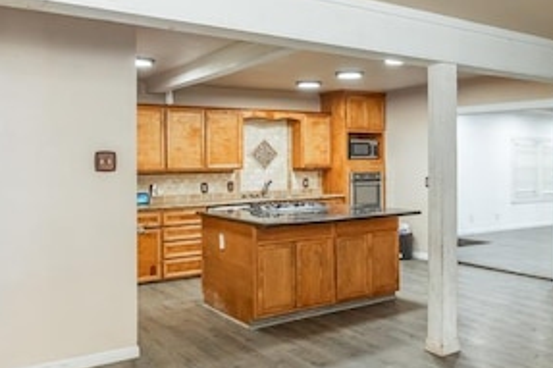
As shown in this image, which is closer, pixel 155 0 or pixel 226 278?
pixel 155 0

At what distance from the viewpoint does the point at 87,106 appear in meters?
4.34

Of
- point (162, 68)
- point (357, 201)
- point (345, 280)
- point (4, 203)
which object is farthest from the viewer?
point (357, 201)

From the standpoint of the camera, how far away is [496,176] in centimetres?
1037

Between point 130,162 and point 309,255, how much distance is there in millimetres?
1720

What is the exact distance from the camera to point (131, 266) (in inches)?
178

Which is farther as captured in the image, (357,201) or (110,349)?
(357,201)

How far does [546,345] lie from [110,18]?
3.58 m

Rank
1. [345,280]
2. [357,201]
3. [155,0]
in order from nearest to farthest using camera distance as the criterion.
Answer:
[155,0], [345,280], [357,201]

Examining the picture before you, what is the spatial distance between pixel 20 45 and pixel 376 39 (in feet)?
7.37

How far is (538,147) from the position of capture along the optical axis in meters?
10.9

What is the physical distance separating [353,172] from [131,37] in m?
4.59

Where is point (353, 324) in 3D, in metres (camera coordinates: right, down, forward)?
(0.68, 1.22, 5.02)

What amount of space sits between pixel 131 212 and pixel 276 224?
1.11 m

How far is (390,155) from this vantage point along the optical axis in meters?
8.55

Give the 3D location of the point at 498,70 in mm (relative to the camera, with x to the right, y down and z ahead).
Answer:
(1747, -903, 4336)

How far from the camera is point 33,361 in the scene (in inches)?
167

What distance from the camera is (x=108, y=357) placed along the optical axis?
14.5 feet

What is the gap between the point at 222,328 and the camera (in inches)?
203

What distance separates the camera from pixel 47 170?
4.24 m

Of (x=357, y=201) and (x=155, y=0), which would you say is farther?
(x=357, y=201)

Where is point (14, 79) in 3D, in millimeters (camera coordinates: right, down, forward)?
(-1580, -657, 4145)

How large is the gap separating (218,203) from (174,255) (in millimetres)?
1065
